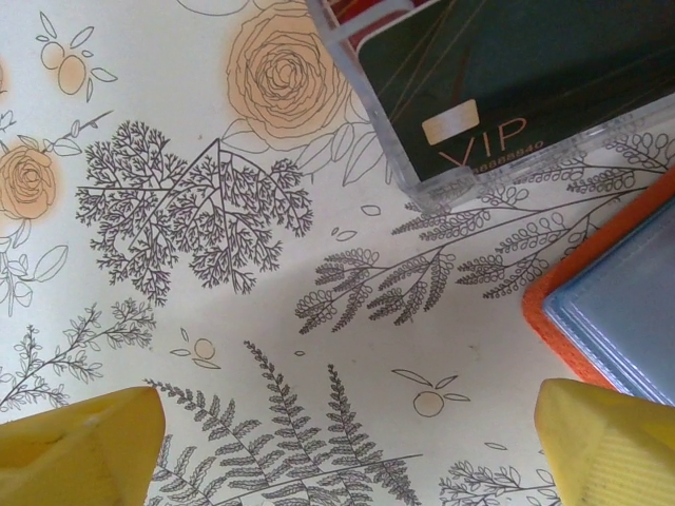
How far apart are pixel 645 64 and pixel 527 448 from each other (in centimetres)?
9.7

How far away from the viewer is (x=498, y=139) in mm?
86

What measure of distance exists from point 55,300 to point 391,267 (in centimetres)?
12.5

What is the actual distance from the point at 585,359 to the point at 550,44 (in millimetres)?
77

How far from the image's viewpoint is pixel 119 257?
141 millimetres

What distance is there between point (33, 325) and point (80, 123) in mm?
79

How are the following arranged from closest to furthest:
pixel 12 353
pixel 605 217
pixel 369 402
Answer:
pixel 605 217
pixel 369 402
pixel 12 353

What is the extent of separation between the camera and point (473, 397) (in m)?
0.115

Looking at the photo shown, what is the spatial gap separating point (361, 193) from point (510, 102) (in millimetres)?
48

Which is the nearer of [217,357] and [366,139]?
[366,139]

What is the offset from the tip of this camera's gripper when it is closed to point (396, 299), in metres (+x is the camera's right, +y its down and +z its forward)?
(0.014, -0.021, 0.024)

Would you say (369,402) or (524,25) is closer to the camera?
(524,25)

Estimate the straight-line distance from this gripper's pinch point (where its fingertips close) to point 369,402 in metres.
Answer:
0.032

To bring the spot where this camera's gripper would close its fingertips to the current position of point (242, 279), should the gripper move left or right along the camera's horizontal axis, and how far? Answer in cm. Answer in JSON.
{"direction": "left", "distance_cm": 3.3}

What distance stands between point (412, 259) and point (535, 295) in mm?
33

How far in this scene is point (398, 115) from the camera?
7.7 cm

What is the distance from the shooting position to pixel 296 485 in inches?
5.24

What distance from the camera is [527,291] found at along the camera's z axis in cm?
10.8

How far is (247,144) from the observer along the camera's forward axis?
12.4cm

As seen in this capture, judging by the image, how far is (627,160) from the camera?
0.099 metres

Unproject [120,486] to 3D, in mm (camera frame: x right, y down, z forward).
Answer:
(-43, 45, 79)

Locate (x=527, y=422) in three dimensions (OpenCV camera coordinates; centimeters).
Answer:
(5.1, 4.6, 11.2)

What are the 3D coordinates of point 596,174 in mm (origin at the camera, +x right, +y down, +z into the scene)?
(63, -20, 101)

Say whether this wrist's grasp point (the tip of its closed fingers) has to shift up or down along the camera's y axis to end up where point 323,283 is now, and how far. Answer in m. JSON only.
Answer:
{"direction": "up", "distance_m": 0.026}

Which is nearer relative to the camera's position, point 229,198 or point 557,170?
point 557,170

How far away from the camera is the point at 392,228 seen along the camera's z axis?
0.115m

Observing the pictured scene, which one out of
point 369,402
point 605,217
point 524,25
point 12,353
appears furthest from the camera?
point 12,353
